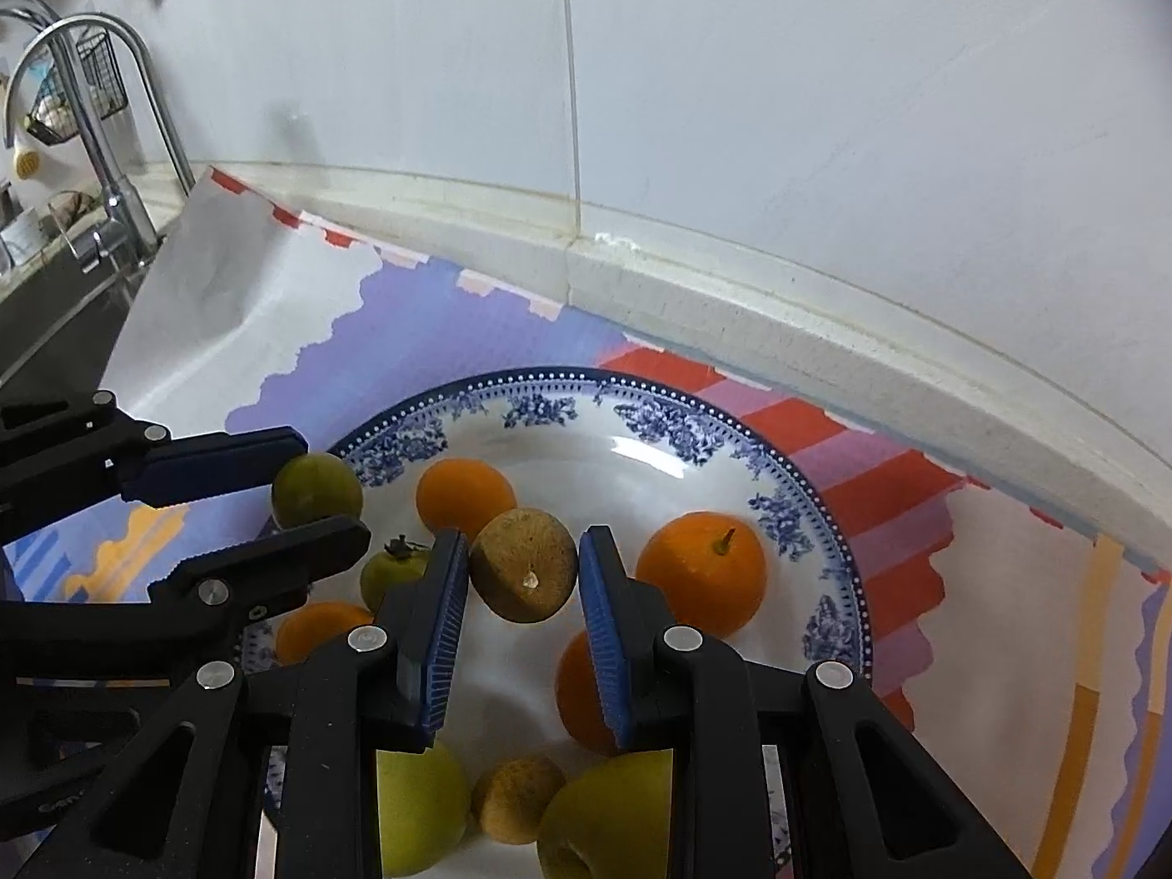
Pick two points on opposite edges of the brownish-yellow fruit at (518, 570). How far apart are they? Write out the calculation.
Real size ≈ 2.8 cm
Edge pixels: (485, 601), (565, 528)
Size in pixels = sqrt((565 - 485)^2 + (601 - 528)^2) = 108 px
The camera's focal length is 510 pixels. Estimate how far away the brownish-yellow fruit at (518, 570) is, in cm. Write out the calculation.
Distance from the camera = focal length * real size / size in pixels = 510 * 2.8 / 108 = 13.2 cm
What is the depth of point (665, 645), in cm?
7.9
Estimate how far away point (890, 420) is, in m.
0.18
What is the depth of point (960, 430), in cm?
15.8
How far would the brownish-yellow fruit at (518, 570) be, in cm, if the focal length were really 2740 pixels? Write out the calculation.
Distance from the camera = focal length * real size / size in pixels = 2740 * 2.8 / 108 = 71.0 cm
